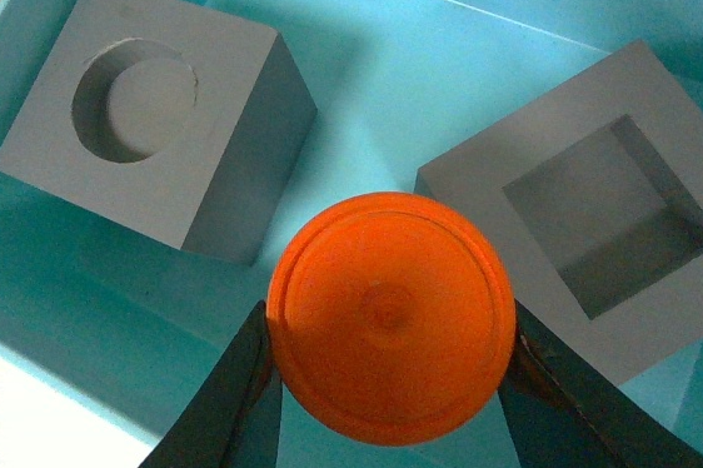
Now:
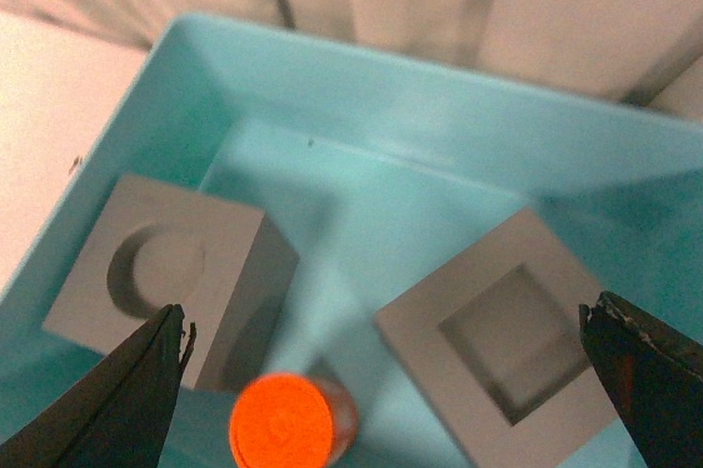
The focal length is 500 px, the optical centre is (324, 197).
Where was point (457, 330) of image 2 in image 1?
[525, 197]
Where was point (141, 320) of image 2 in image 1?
[117, 164]
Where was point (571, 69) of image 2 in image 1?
out of view
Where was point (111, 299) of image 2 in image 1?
[79, 137]
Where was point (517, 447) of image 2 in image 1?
[594, 343]
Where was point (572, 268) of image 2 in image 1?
[694, 123]
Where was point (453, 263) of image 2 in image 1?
[530, 109]
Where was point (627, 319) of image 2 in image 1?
on the gripper
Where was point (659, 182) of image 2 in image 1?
out of view
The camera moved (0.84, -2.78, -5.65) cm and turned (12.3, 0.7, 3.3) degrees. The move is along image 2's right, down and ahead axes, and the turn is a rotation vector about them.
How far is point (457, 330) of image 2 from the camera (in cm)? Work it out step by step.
Same point in image 1: (525, 197)
Lens distortion: small
Corrected for the turn = (525, 197) rotated by (-12.3, -0.7, -3.3) degrees = (525, 294)
Shift in x = 525 - 457 = 68 px
Pixels from centre = 525 - 324 = 201 px
Depth = (focal length · move right - pixels from centre · move ahead) / shift = (500 · 0.84 - 201 · (-5.65)) / 68 = (420 - (-1135.65)) / 68 = 1555.65 / 68 = 22.9 cm
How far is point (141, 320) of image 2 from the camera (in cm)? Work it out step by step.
Same point in image 1: (117, 164)
Lens distortion: small
Corrected for the turn = (117, 164) rotated by (-12.3, -0.7, -3.3) degrees = (109, 284)
Shift in y = 284 - 320 = -36 px
Pixels from centre = 284 - 197 = 87 px
Depth = (focal length · move down - pixels from centre · move ahead) / shift = (500 · (-2.78) - 87 · (-5.65)) / (-36) = (-1390 - (-491.55)) / (-36) = -898.45 / (-36) = 25.0 cm
